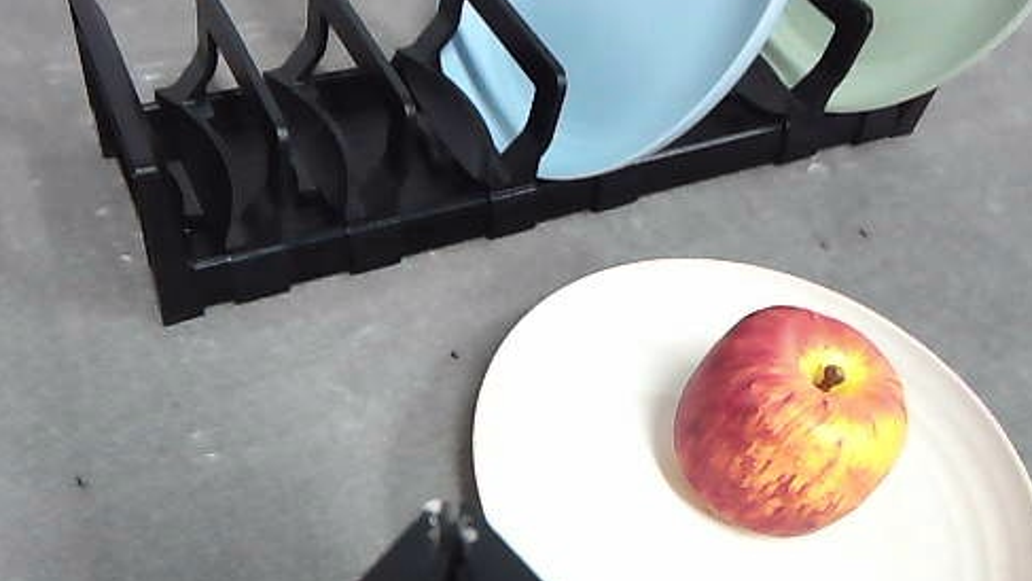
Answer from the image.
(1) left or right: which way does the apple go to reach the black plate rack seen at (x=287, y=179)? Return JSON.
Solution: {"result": "left"}
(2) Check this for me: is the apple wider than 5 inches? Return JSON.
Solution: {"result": false}
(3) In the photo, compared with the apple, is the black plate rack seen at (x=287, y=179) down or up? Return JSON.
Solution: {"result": "up"}
